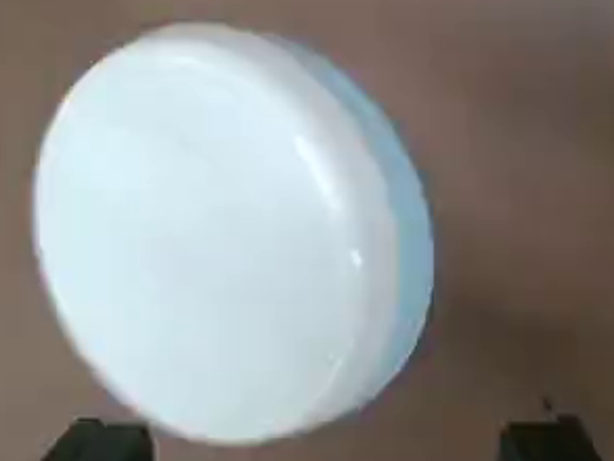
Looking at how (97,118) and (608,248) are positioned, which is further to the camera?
(97,118)

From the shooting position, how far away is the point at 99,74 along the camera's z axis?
0.34m

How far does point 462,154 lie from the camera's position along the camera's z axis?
0.31 metres

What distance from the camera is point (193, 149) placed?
32.4cm

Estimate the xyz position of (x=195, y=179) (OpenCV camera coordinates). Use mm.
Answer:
(-43, -21, 327)

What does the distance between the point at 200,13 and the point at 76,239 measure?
0.11 m

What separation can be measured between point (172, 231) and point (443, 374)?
4.95 inches

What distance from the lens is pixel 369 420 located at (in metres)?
0.36

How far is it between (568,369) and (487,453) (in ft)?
0.18

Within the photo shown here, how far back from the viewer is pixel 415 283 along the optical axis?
0.32m

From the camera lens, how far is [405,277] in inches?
12.15

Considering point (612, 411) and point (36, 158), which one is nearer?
point (612, 411)

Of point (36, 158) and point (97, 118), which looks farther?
point (36, 158)

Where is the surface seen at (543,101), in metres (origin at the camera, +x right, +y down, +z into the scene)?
(0.086, -0.047, 0.287)

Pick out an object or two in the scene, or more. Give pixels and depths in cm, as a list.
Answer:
- white plate (218, 227): 32.9 cm
- blue IKEA plate (415, 214): 31.1 cm

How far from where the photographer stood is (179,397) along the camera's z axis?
0.35 metres

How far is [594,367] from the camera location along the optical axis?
30.7 centimetres
